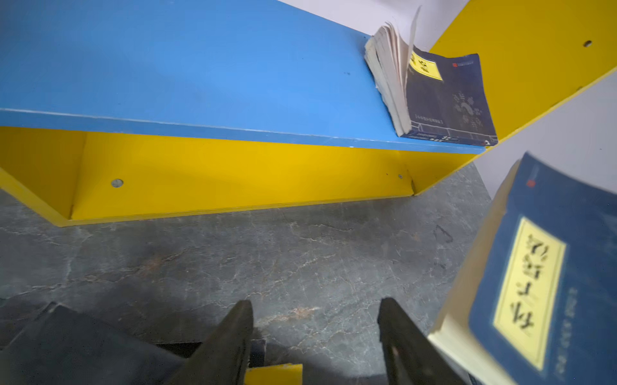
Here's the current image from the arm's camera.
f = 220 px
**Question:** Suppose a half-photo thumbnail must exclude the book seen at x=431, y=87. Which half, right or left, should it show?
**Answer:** left

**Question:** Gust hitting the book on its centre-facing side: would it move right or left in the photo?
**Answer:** right

